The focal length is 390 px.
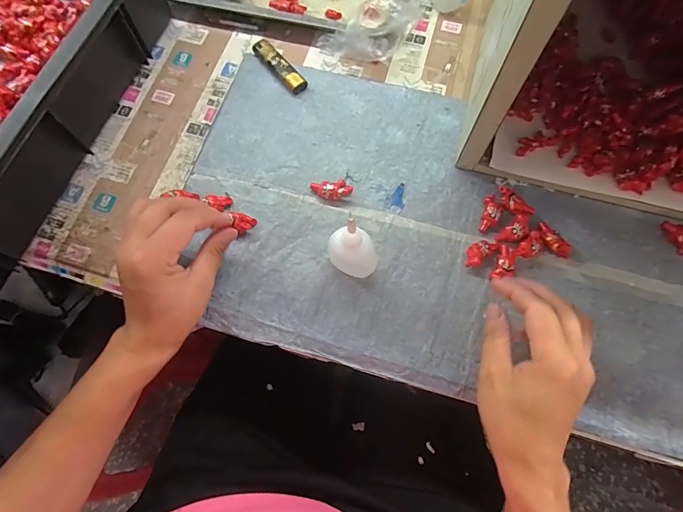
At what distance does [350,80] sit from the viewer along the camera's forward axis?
1.426ft

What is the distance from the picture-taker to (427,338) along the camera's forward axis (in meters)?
0.344

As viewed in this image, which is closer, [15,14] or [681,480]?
[15,14]

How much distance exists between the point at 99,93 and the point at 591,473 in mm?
1200

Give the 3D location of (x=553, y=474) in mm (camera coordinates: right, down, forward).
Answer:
(139, 143, 255)

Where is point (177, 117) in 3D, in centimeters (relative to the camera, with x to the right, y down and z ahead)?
(-17.7, -14.9, 42.2)

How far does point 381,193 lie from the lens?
390 mm

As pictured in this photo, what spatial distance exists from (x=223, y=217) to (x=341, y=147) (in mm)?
150

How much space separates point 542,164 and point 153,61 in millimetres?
434

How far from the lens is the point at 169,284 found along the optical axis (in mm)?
296

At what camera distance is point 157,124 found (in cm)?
41.8

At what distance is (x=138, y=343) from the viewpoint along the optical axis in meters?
0.305

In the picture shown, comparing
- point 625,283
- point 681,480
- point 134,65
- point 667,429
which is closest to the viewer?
point 667,429

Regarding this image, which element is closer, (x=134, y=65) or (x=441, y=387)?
(x=441, y=387)

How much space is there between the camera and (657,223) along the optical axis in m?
0.376

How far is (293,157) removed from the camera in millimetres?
404

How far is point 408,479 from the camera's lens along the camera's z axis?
41.8cm

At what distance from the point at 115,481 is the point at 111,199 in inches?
22.37

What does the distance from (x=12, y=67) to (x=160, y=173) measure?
0.670 ft

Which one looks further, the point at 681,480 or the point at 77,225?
the point at 681,480

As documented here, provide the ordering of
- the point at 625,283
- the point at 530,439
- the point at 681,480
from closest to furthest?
the point at 530,439, the point at 625,283, the point at 681,480

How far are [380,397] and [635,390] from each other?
10.04 inches

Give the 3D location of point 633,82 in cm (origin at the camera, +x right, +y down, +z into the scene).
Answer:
(29.8, -17.7, 39.8)
